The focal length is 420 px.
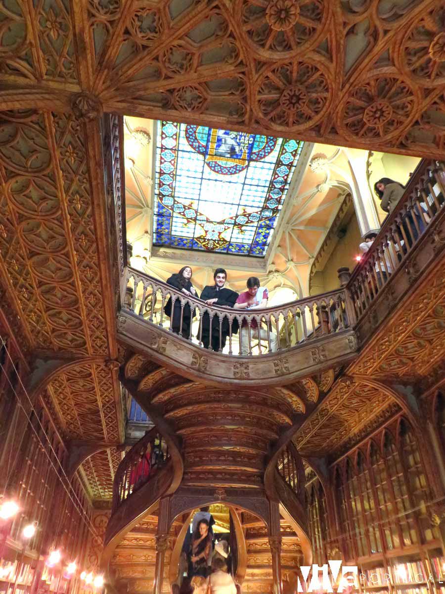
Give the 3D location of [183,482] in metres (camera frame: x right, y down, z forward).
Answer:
(-0.78, 3.66, 8.41)

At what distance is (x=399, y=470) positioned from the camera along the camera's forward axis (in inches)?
298

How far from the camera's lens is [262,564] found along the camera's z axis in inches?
395

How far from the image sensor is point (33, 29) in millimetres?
2691

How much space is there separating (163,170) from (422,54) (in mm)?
9421

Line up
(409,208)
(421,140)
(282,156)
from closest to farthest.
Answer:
(421,140)
(409,208)
(282,156)

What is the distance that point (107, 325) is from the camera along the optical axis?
5.52 m

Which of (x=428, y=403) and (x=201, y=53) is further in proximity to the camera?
(x=428, y=403)

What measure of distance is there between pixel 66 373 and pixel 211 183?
749 centimetres

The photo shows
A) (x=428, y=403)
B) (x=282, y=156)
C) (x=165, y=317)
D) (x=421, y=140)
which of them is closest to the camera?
(x=421, y=140)

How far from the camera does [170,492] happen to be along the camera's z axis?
8102 millimetres

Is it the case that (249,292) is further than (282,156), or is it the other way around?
(282,156)

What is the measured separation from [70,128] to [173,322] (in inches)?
155

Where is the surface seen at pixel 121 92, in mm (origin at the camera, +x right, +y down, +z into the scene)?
(-736, -1496, 3109)

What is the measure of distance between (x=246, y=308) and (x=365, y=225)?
130 inches

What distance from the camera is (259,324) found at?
7.40 m

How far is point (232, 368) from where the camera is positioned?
21.7 ft

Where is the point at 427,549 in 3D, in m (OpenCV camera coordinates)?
(3.13, 3.85, 6.48)

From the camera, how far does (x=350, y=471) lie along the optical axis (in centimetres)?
959

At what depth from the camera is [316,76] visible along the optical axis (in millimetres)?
3318

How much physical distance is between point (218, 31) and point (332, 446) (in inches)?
369

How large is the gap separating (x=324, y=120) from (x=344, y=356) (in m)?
3.84

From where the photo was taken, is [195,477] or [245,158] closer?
[195,477]
